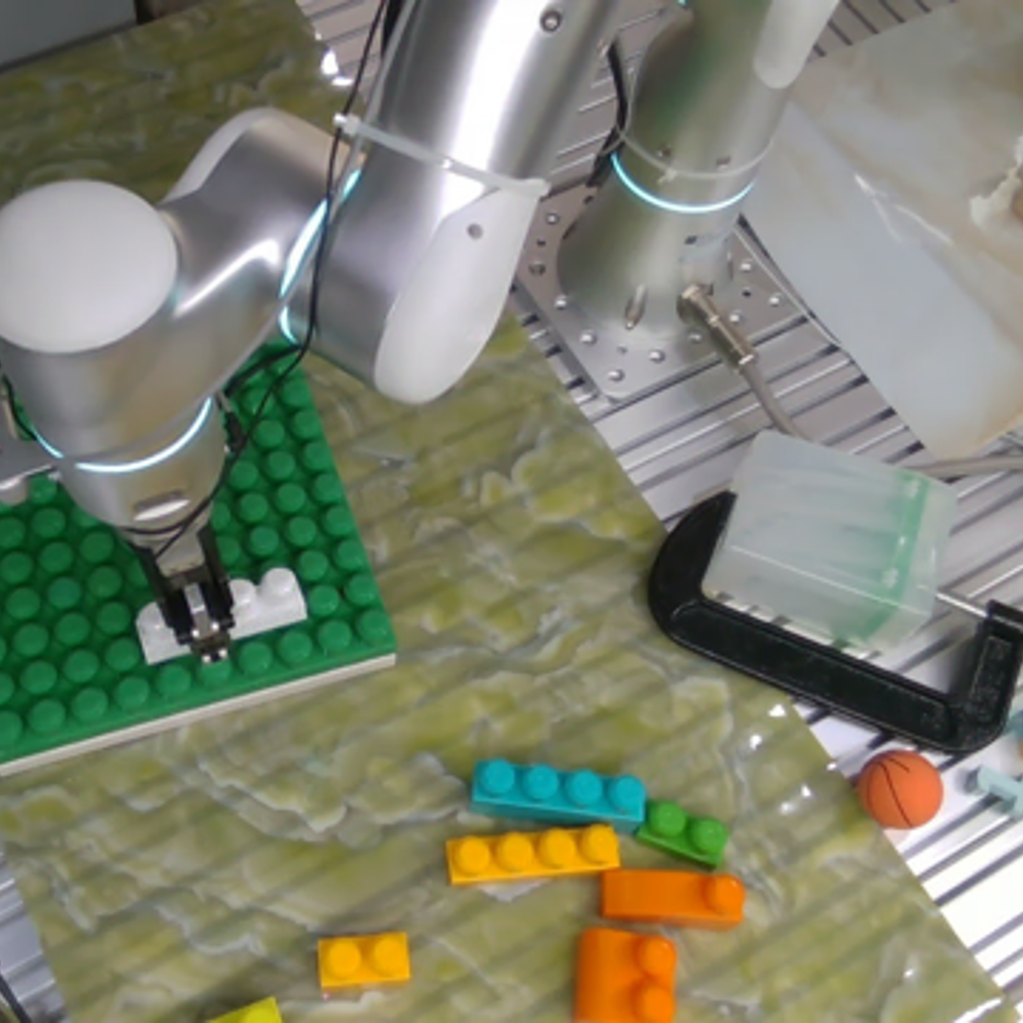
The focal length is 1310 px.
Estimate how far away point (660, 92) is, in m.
1.00
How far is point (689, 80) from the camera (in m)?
0.98
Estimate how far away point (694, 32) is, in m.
0.95
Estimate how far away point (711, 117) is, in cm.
99.1
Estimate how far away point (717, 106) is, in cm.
98.1
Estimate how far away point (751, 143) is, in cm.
102.1
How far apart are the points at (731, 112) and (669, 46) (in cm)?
6.9
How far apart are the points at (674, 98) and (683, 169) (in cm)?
6.5
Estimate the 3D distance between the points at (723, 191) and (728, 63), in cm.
13.6
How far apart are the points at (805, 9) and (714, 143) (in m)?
0.14
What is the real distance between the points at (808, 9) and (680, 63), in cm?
11.4
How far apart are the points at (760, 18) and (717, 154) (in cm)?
14.1
